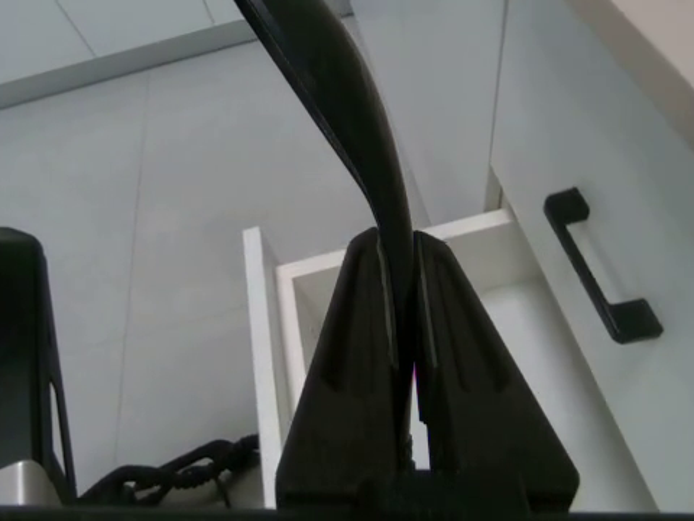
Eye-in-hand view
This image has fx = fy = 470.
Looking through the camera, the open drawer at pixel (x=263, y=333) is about 39.8 centimetres away.
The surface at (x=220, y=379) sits 95.5 centimetres from the camera.
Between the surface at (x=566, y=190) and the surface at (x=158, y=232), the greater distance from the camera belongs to the surface at (x=158, y=232).
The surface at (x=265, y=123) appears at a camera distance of 131.8 centimetres.
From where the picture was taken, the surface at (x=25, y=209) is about 139.3 centimetres away.
